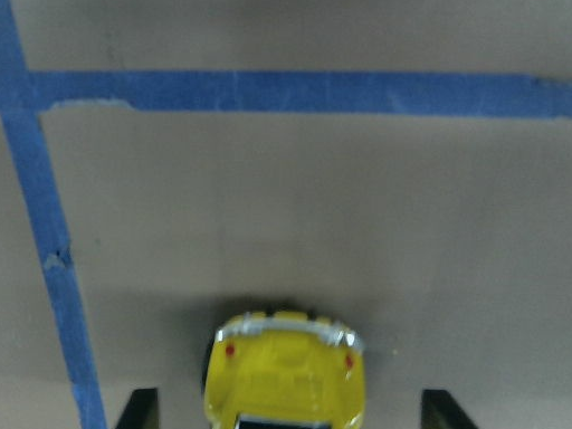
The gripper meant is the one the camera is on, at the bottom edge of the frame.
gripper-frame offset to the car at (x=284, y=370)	Left 0.2 cm / up 1.7 cm / back 1.0 cm
